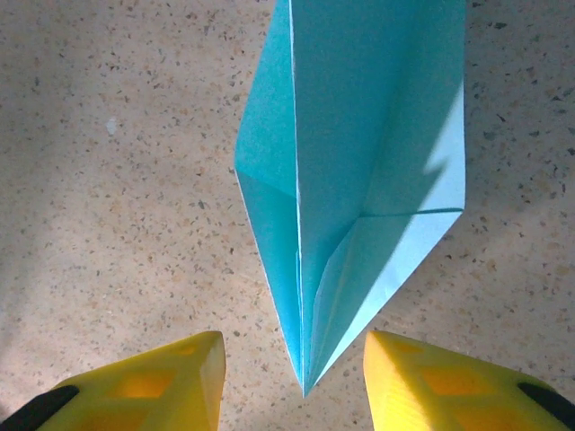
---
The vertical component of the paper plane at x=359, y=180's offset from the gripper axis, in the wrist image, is 0.024 meters up.
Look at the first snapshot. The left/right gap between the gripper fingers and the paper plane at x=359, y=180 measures 0.026 meters to the right.
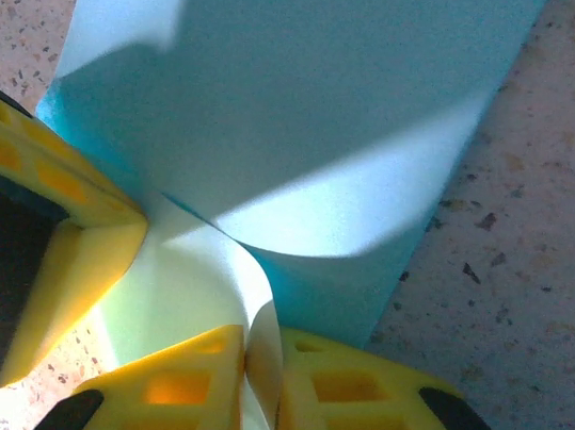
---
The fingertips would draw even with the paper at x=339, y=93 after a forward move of 0.016 meters.
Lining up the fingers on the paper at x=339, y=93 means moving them 0.016 meters to the right and 0.053 meters up.
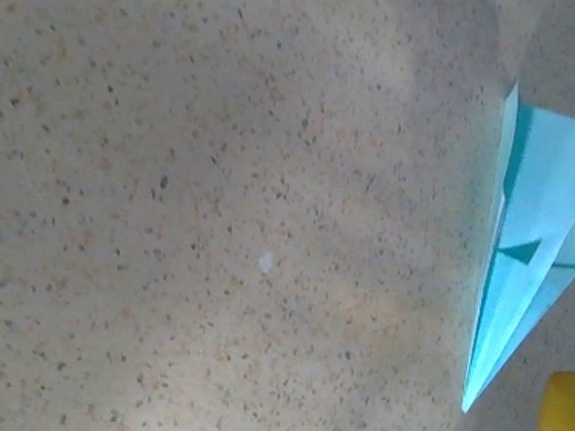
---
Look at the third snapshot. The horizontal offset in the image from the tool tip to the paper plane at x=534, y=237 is 0.177 meters to the right.
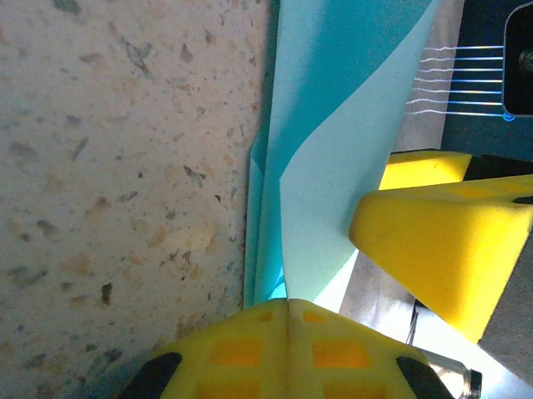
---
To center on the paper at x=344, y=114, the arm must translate right.
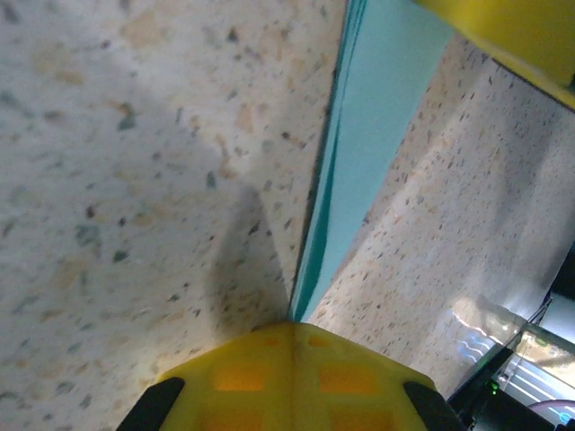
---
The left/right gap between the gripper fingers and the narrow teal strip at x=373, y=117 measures 0.019 meters to the right.
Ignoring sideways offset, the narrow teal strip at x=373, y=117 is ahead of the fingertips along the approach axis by 0.017 meters.
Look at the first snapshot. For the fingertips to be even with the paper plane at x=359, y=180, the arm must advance 0.064 meters.
